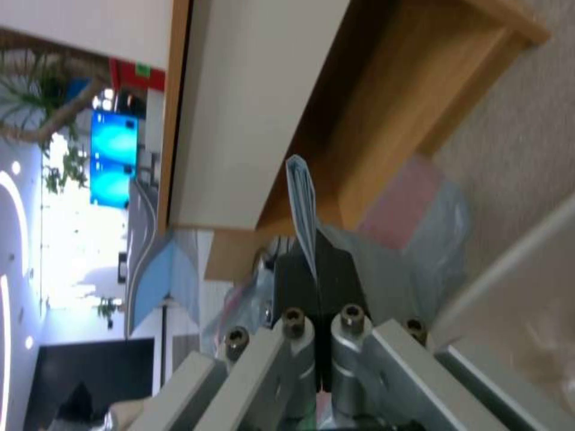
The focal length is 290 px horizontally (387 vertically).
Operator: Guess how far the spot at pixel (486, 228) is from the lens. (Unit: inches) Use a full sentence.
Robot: The camera is separated from the spot at pixel (486, 228) by 17.2 inches.
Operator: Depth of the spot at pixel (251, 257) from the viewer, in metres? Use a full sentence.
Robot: The distance from the camera to the spot at pixel (251, 257) is 1.234 metres.
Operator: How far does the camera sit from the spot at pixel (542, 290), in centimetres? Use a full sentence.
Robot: In camera coordinates, the spot at pixel (542, 290) has a depth of 35.6 centimetres.
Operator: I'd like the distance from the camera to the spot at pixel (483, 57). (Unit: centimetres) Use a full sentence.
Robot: The depth of the spot at pixel (483, 57) is 39.3 centimetres.
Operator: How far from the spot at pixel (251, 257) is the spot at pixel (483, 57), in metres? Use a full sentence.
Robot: A string stretched from the spot at pixel (483, 57) to the spot at pixel (251, 257) would measure 0.983 metres.
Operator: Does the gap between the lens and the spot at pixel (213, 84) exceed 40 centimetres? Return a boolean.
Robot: false
